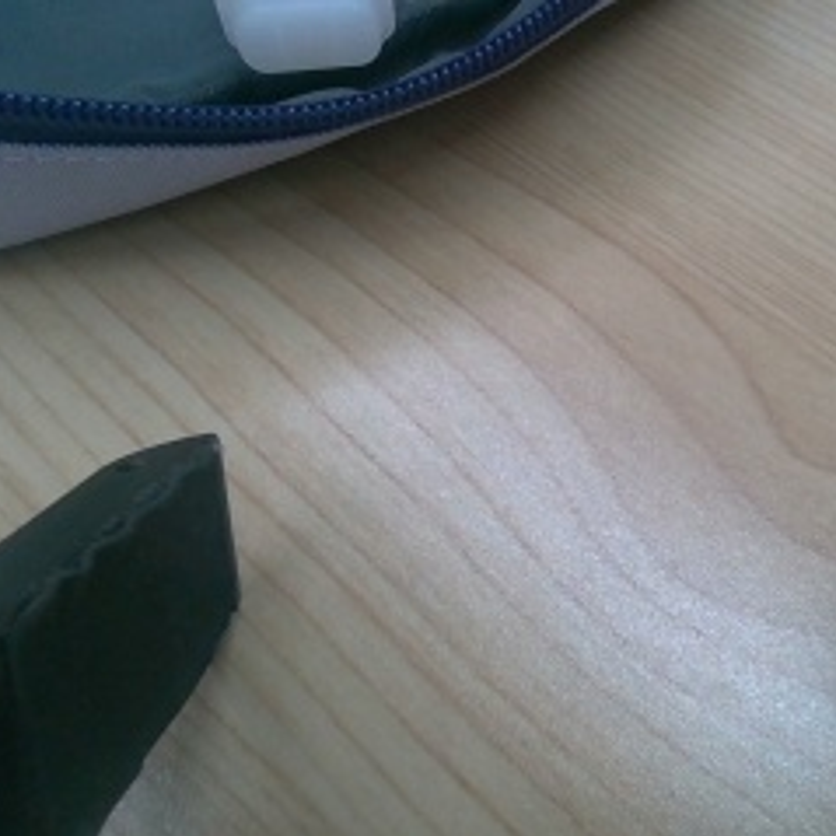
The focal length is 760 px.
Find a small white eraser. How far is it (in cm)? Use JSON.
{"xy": [292, 36], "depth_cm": 10.7}
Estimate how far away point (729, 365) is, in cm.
11.1
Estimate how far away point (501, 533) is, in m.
0.10
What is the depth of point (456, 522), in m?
0.10
